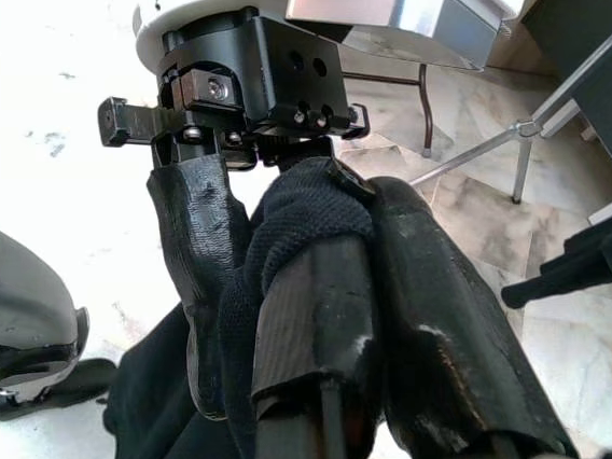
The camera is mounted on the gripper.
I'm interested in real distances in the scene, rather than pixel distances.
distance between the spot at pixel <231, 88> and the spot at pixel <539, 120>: 1.054 m
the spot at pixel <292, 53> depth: 0.124 m
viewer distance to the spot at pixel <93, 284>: 0.854 m
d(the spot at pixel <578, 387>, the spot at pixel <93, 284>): 1.116 m
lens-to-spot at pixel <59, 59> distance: 1.058 m
